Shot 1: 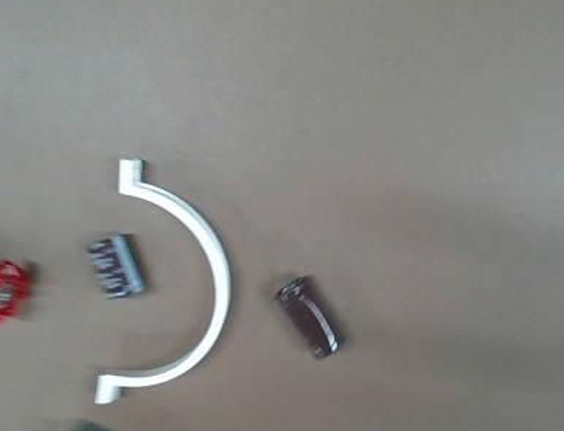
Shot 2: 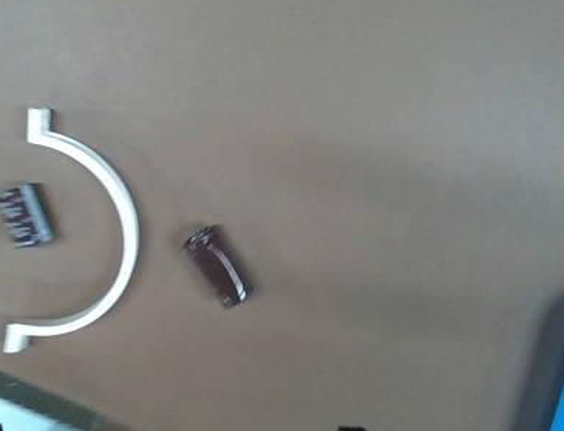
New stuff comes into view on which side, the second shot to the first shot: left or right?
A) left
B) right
A
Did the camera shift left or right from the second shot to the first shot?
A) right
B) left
B
